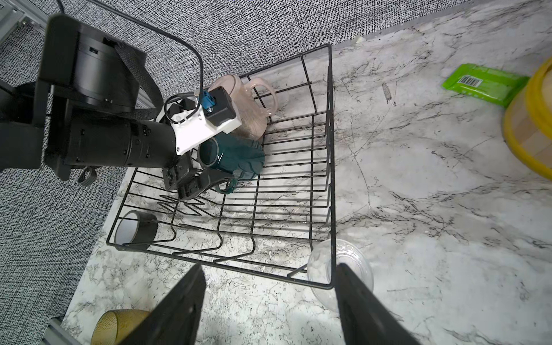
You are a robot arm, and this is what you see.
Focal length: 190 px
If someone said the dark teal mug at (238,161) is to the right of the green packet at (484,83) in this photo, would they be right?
no

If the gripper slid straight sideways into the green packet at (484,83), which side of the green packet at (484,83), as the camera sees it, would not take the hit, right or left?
right

